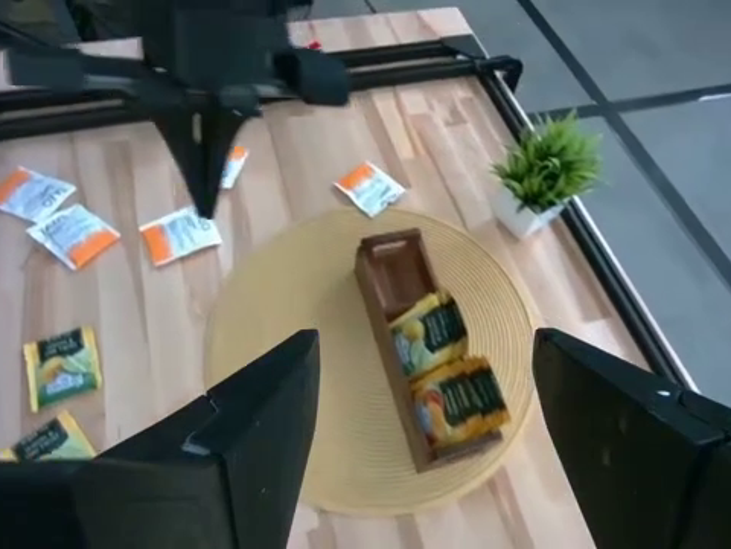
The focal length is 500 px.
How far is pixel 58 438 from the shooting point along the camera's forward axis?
1.591ft

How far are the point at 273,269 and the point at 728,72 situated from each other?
2668 mm

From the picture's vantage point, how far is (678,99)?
2.130m

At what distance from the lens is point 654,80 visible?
7.170 ft

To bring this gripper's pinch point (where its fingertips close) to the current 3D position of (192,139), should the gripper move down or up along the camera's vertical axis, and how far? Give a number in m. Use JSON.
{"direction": "up", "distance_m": 0.099}

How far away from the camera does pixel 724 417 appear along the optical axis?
67 millimetres

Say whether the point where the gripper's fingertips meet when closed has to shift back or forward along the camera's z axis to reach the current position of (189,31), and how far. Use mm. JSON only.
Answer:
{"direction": "forward", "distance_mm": 122}

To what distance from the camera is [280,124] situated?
71.9 centimetres

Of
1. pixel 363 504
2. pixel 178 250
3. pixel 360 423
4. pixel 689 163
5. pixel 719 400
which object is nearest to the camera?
pixel 363 504

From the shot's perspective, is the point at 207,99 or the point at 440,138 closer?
the point at 207,99

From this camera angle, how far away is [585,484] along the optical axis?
8.7 centimetres

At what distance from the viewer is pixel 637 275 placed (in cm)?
164.9

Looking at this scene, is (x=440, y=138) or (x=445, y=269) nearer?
(x=445, y=269)

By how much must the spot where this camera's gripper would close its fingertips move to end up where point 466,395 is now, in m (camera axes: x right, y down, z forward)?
(0.078, 0.094, 0.347)

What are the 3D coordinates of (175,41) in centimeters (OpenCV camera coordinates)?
(-8.9, -10.9, 23.5)

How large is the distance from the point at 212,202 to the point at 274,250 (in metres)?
0.282

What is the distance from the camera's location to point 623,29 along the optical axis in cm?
237.0

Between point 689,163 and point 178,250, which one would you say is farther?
point 689,163

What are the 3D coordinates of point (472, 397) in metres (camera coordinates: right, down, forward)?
(0.099, 0.113, 0.455)

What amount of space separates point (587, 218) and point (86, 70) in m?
0.587

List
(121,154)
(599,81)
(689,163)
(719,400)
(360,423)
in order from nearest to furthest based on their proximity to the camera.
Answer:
(360,423) → (121,154) → (719,400) → (689,163) → (599,81)

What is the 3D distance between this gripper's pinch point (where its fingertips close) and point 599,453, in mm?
38

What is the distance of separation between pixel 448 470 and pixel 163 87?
0.413 meters

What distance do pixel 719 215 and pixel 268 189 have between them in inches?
73.97

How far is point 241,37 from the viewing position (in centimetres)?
24.0

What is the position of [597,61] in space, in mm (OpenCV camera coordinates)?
(1080, -988, 2228)

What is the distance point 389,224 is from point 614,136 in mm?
1746
